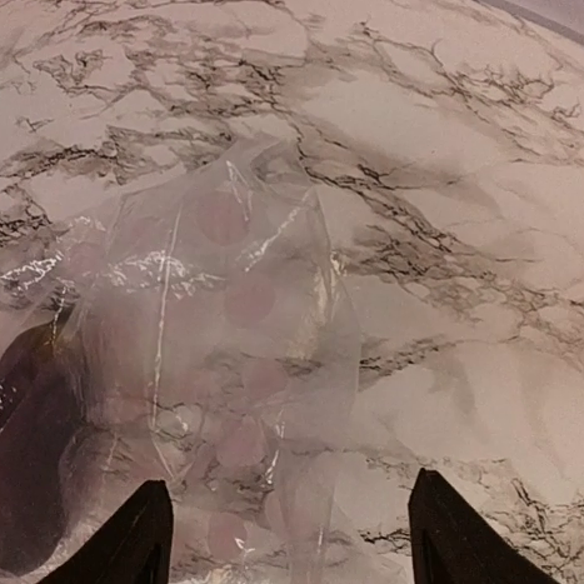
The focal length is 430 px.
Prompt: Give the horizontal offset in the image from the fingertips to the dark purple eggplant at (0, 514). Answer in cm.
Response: 13.1cm to the left

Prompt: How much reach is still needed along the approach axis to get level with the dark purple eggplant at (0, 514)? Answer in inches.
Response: Roughly 1.0in

